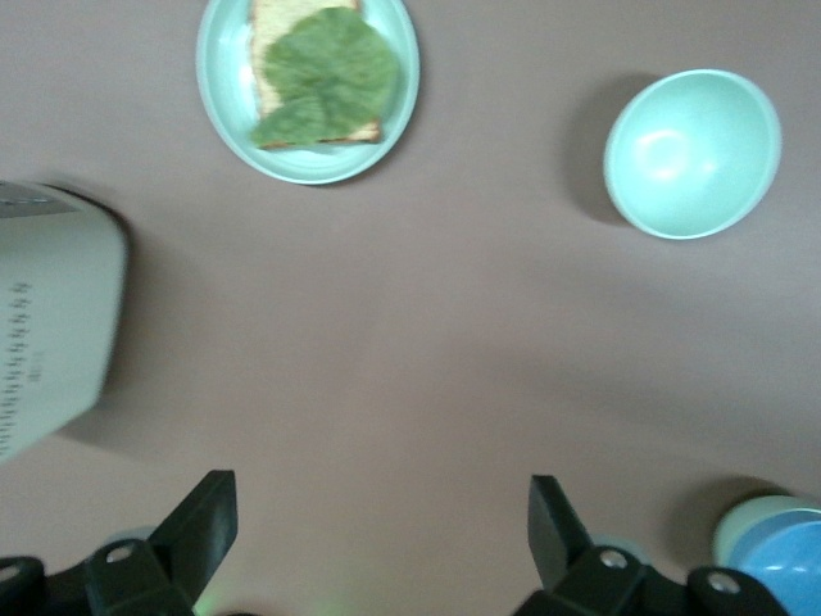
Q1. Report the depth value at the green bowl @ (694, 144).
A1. 446 mm

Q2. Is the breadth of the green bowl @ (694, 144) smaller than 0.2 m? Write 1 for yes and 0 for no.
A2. 1

